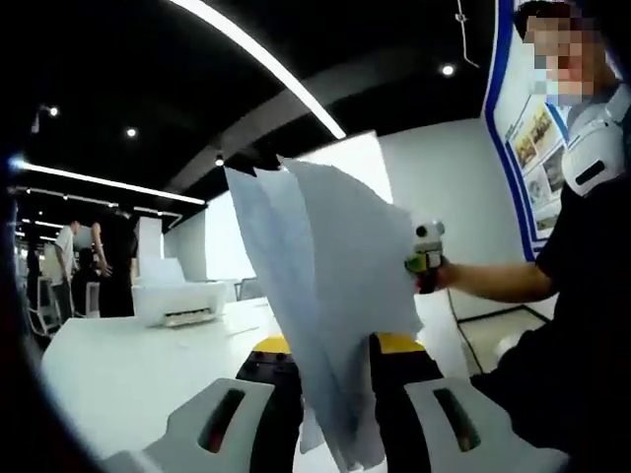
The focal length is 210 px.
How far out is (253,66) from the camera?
1.485 metres

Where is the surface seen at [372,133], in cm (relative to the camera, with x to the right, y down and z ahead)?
(54.2, -148.6, 270.1)

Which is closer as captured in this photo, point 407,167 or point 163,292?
point 163,292

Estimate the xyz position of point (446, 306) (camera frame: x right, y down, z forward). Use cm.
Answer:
(33.2, 20.8, 53.2)

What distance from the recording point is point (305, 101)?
1.767m

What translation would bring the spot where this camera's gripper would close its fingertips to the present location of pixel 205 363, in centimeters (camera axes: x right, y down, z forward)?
(-25.1, 19.7, 17.0)

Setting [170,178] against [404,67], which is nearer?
[404,67]

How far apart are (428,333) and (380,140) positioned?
277.9 centimetres

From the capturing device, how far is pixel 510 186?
1.663 meters

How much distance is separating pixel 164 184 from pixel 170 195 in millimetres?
271

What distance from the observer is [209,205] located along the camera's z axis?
4.229 m

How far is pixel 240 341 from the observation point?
448 mm

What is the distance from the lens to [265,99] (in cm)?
198.8

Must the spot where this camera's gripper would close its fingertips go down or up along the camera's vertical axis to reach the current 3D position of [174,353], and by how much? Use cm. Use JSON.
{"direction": "down", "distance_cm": 21.4}

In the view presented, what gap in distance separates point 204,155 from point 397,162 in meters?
2.911

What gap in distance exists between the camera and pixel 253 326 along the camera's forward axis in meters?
0.607

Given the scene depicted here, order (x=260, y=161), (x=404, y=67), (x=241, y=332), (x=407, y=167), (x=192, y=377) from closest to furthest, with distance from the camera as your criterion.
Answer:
(x=192, y=377), (x=241, y=332), (x=404, y=67), (x=407, y=167), (x=260, y=161)

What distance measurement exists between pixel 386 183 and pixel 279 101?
1702 millimetres

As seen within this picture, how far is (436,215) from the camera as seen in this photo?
88.19 inches

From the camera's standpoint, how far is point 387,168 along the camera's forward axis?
2.551 m

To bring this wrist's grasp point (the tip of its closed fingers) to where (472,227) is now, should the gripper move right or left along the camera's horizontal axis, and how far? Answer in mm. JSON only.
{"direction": "right", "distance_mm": 1597}

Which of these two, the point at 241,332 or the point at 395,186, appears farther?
the point at 395,186

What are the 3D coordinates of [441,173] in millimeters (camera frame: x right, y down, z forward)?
(1314, -776, 2244)

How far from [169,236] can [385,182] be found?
6.630 metres

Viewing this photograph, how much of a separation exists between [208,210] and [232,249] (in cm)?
140.2

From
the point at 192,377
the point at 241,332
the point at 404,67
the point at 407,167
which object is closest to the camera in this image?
the point at 192,377

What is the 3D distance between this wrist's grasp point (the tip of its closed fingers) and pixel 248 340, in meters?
0.456
